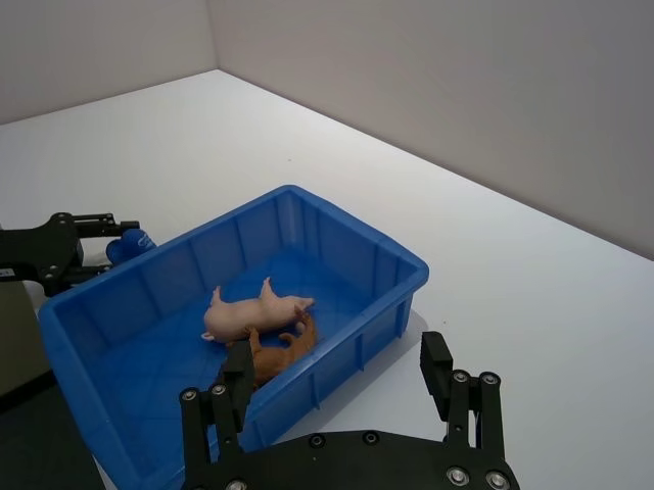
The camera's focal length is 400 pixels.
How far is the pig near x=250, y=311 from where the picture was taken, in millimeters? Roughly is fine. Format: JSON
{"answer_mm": 336}

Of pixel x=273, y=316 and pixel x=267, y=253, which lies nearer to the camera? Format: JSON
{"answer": "pixel x=273, y=316"}

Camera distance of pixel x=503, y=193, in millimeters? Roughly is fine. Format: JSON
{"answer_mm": 511}

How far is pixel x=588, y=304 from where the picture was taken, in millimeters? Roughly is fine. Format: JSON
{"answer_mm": 367}

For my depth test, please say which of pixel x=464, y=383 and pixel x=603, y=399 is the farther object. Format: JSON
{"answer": "pixel x=603, y=399"}

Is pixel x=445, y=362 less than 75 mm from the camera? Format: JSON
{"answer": false}

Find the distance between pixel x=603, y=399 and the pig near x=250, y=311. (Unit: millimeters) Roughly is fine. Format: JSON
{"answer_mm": 280}

